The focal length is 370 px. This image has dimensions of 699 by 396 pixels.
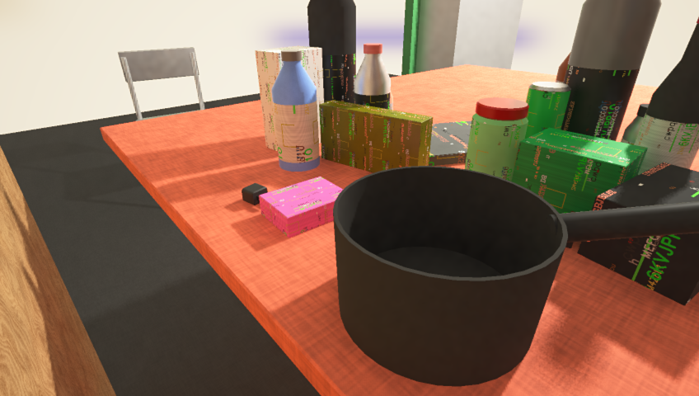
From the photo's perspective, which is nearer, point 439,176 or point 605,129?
point 439,176

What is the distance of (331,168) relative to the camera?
600mm

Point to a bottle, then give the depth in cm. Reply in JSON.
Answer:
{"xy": [295, 115], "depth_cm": 54.9}

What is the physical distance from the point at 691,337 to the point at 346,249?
28.4 centimetres

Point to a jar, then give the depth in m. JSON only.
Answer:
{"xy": [496, 136], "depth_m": 0.449}

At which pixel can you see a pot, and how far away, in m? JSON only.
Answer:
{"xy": [461, 242], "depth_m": 0.382}

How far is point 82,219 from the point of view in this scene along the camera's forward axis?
2120 mm

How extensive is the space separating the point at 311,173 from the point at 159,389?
3.373 ft

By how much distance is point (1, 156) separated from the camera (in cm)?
68.3

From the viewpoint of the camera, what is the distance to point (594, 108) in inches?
20.37

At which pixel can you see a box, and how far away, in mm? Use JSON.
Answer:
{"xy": [373, 136], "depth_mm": 556}

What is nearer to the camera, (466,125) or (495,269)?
(495,269)

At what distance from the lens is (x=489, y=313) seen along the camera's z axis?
8.81 inches

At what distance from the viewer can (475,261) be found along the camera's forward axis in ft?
1.23

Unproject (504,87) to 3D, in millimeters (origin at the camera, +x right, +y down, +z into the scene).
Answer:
(485, -345, 1165)

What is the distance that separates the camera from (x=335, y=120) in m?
0.59

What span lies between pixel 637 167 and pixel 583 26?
212 millimetres

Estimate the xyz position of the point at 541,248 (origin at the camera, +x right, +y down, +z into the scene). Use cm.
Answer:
(15.3, 4.0, 29.6)

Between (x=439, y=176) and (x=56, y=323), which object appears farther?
(x=56, y=323)

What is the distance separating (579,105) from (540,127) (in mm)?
69

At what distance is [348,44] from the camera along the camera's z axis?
0.67 m
